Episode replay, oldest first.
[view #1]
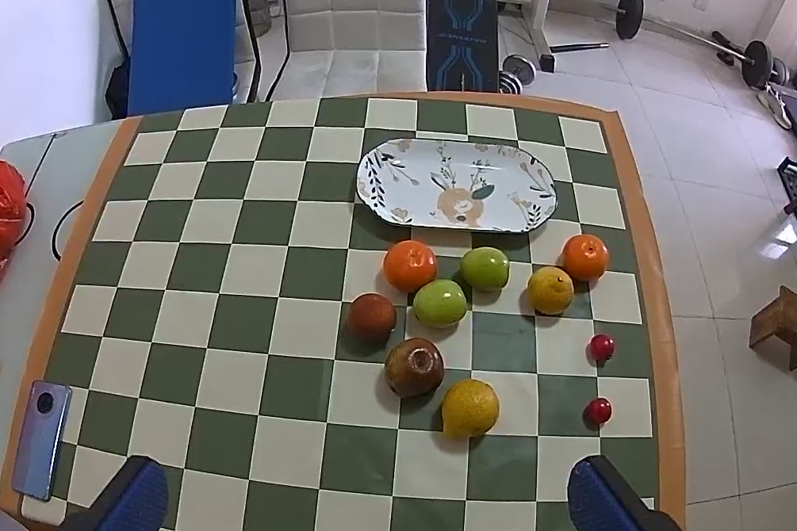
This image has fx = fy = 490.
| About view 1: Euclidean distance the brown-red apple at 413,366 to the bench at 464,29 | 173.1 cm |
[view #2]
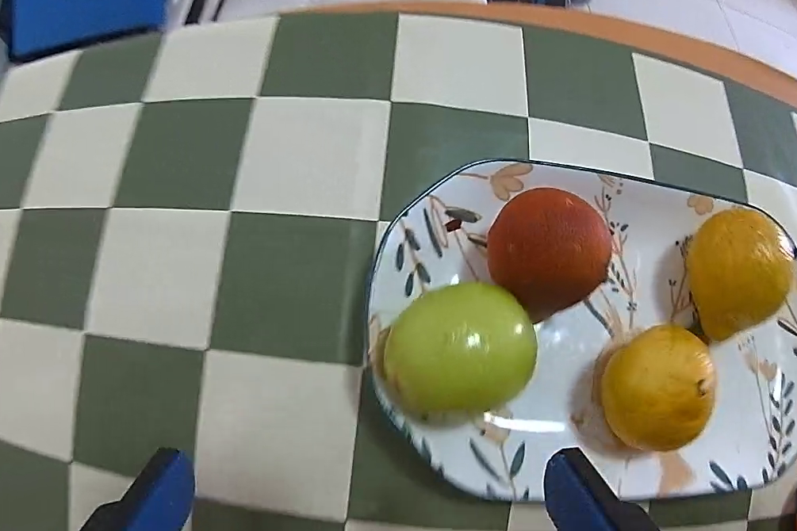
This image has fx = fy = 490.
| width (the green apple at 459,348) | 6.4 cm |
